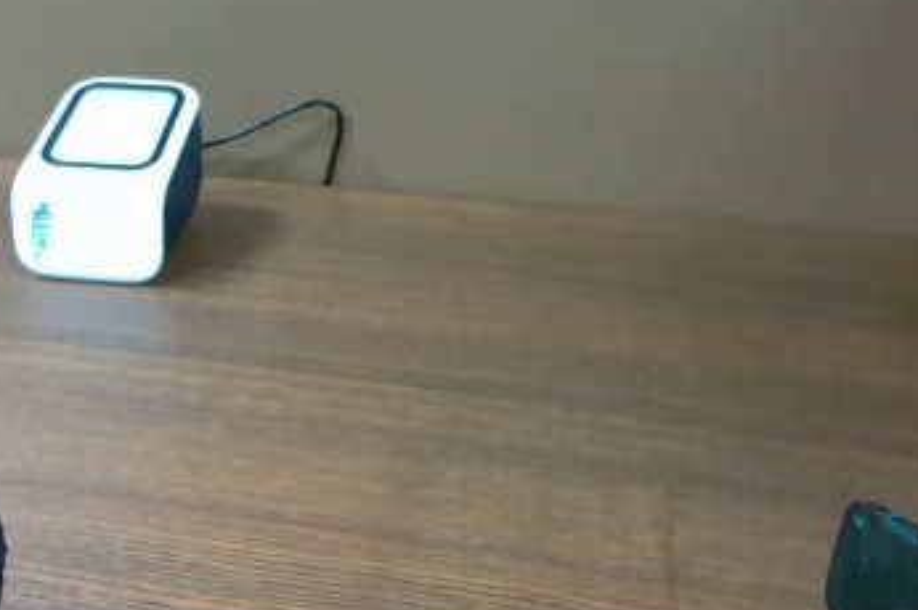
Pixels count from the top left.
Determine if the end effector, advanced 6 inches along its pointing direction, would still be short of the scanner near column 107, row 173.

Yes.

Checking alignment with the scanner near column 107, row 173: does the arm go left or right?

Left.

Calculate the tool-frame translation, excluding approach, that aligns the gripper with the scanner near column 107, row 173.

7.0 inches to the left; 4.1 inches down.

